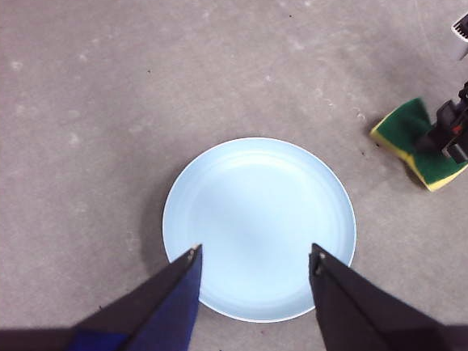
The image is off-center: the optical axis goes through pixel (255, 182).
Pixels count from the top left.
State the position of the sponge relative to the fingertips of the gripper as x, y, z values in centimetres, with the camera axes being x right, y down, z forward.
17.1, -8.7, 31.1
